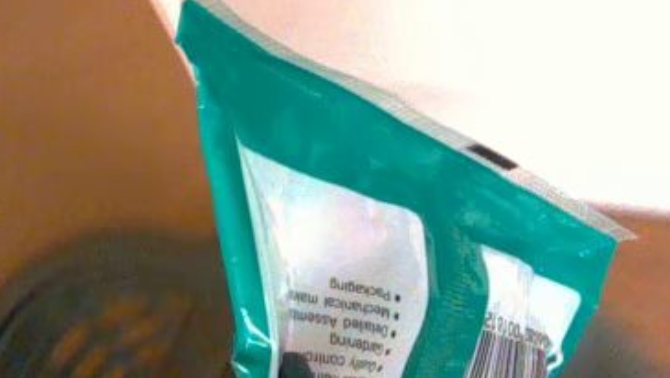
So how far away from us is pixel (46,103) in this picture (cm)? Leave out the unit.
45.9
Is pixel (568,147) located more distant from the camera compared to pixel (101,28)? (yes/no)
yes
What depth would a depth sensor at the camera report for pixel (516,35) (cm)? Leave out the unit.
49.3
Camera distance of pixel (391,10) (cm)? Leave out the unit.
50.5
